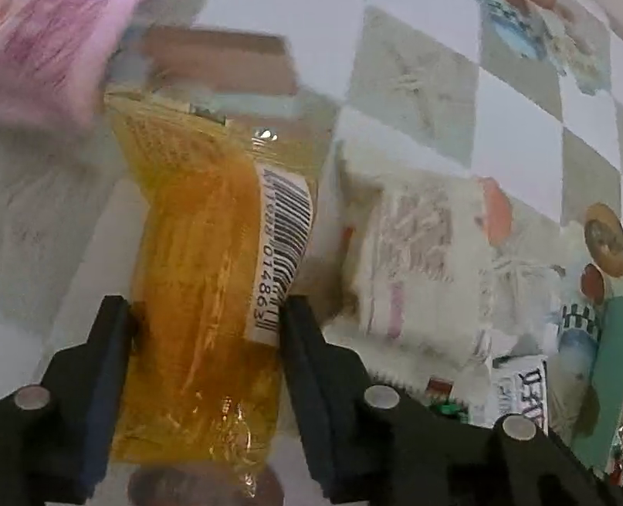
Along the optical axis, the point at (397, 73) is offset behind the point at (106, 171) by 5 cm.
Measured from the camera, the point at (348, 464) is 7 cm away.
The depth of the point at (297, 137) is 17 cm.
The picture puts the point at (32, 370) at a depth of 13 cm.
In camera coordinates, the point at (343, 46) has a depth of 19 cm.
